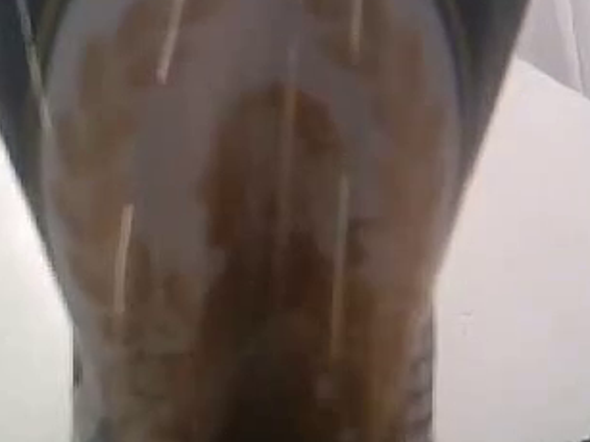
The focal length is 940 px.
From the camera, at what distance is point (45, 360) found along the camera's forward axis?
65.3 centimetres

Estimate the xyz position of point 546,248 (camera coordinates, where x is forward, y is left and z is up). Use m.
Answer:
(0.623, -0.162, -0.018)

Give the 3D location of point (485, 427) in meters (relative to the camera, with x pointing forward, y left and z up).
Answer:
(0.520, -0.103, -0.112)

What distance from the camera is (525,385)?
536 millimetres

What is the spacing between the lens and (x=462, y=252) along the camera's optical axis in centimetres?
64.3

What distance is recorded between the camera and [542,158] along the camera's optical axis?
0.707 meters

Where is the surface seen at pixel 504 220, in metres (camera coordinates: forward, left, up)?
(0.661, -0.143, 0.000)

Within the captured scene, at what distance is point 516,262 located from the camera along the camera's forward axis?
0.620m

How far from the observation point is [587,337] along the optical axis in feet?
1.816

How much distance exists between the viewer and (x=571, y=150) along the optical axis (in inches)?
27.71

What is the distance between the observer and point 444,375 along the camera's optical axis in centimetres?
55.7

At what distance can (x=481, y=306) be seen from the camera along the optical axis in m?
0.596
